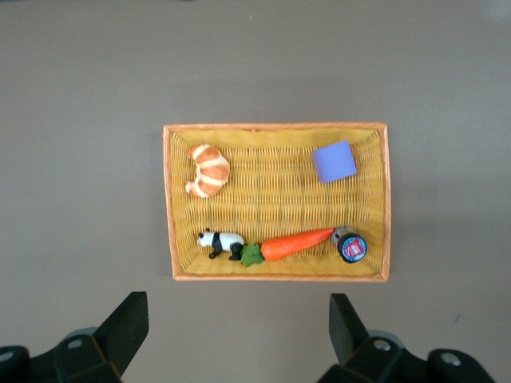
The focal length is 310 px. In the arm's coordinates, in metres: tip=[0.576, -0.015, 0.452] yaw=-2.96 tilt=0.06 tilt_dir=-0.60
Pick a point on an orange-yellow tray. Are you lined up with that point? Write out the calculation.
Orange-yellow tray: pixel (275, 126)
Spot straight below the gripper: (262, 215)
Offset right in the picture ≈ 0.027 m
Offset up in the picture ≈ 0.164 m
Picture right, in the arm's axes = (cos(yaw), sin(yaw)) = (cos(-2.96), sin(-2.96)) = (-0.984, -0.181)
Picture up, in the arm's axes = (-sin(yaw), cos(yaw)) = (0.181, -0.984)
Move = offset right * picture right + offset up * picture up = 0.027 * (-0.984, -0.181) + 0.164 * (0.181, -0.984) = (0.003, -0.166) m
Goal = tip + move = (0.576, -0.015) + (0.003, -0.166) = (0.579, -0.181) m
Distance to move = sqrt(0.003^2 + (-0.166)^2) = 0.166 m
Lined up (within 0.02 m)? 0.166 >= 0.02, so no
